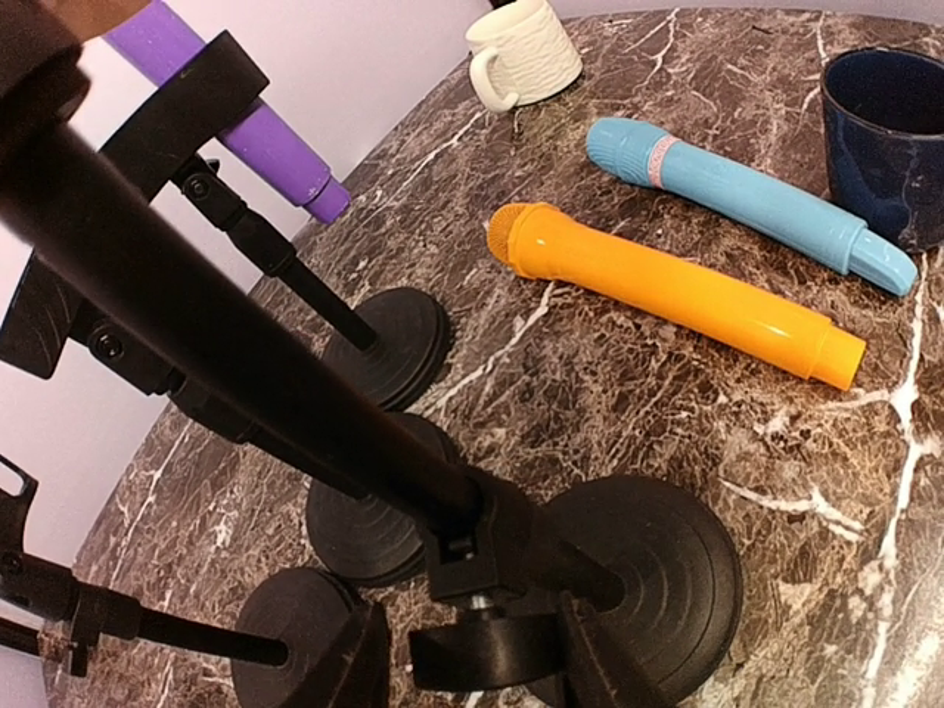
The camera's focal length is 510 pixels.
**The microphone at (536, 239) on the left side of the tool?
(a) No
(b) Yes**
(a)

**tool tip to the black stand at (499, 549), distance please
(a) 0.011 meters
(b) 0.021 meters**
(b)

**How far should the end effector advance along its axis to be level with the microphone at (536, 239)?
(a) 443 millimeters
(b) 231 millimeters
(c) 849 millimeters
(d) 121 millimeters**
(b)

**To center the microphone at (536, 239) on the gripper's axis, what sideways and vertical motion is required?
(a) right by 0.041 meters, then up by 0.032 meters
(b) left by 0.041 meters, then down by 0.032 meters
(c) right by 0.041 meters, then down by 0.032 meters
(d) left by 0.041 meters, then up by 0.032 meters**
(a)

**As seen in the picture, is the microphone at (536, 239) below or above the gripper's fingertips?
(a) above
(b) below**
(a)

